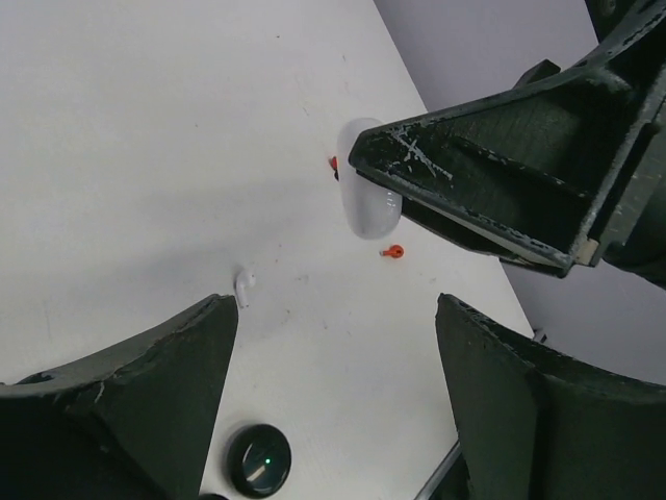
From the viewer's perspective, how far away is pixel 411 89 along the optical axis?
67.3 cm

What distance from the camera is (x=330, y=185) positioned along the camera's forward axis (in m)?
0.459

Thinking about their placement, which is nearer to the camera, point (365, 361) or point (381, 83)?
point (365, 361)

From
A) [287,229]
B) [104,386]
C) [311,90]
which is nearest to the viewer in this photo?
[104,386]

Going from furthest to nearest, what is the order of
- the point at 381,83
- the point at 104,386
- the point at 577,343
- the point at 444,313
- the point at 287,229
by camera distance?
1. the point at 577,343
2. the point at 381,83
3. the point at 287,229
4. the point at 444,313
5. the point at 104,386

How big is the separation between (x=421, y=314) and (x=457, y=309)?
37.7 centimetres

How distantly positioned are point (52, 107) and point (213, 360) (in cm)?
27.2

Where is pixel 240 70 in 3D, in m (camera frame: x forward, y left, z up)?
(0.428, 0.098, 0.194)

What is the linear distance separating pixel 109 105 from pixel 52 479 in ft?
1.082

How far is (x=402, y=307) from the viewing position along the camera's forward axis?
0.470 m

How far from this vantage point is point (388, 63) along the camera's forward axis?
65.1 centimetres

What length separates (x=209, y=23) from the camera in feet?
1.385

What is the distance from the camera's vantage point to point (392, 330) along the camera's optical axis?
44.6 centimetres

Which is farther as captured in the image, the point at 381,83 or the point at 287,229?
the point at 381,83

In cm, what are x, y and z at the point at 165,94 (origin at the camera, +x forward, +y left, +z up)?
(35.8, 14.8, 14.1)

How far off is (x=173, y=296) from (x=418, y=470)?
0.293 m

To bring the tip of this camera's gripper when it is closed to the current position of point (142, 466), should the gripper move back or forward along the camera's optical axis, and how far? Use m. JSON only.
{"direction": "back", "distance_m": 0.068}

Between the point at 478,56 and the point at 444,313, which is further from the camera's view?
the point at 478,56

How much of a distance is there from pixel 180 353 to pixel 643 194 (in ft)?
0.505

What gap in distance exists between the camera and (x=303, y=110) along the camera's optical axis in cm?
47.2

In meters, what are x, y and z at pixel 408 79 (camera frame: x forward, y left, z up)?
(0.676, -0.125, 0.290)

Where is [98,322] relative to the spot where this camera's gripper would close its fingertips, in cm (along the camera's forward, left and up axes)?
(11.6, 15.4, -2.7)

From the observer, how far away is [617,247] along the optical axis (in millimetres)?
142

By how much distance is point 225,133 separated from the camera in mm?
386

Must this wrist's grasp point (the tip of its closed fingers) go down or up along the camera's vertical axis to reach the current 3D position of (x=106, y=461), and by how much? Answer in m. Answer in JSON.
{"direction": "down", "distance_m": 0.018}

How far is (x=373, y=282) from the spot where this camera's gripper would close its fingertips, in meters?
0.305

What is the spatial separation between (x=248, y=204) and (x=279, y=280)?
76 millimetres
